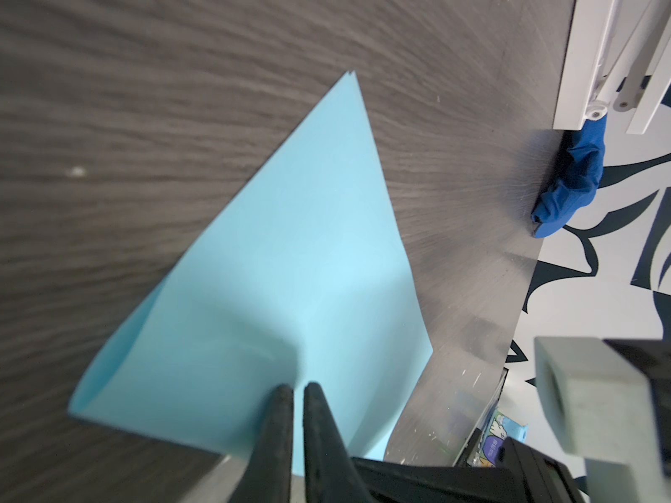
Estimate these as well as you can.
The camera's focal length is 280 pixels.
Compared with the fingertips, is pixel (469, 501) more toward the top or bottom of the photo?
Pixel (469, 501) is closer to the bottom edge than the fingertips.
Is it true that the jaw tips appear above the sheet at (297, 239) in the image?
No.
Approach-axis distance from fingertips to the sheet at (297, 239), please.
The approach-axis offset between the TCP and the sheet at (297, 239) is 13 mm.
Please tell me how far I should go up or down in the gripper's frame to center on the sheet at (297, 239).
In the end effector's frame, the vertical correction needed to align with the sheet at (297, 239) is 51 mm up.
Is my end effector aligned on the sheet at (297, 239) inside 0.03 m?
No.
